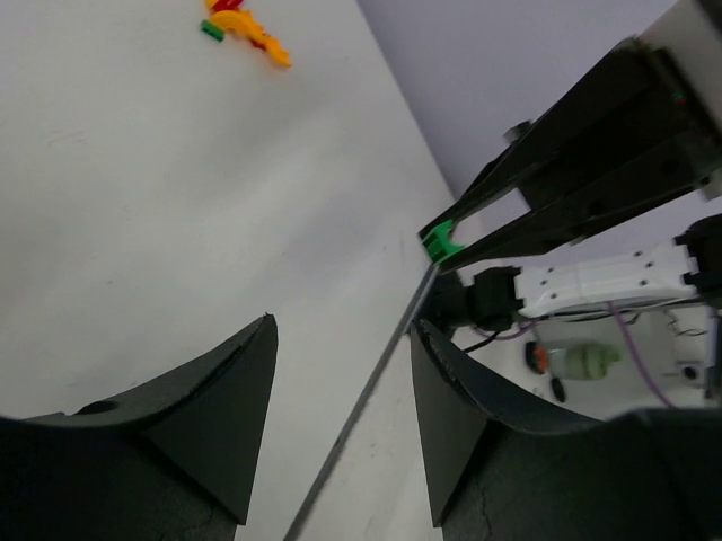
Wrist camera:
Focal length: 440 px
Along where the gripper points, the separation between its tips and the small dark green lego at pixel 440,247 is 0.070 m.
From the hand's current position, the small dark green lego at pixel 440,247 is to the right.
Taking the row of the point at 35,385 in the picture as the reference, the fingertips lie above it.
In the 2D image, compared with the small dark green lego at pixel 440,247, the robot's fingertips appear lower.
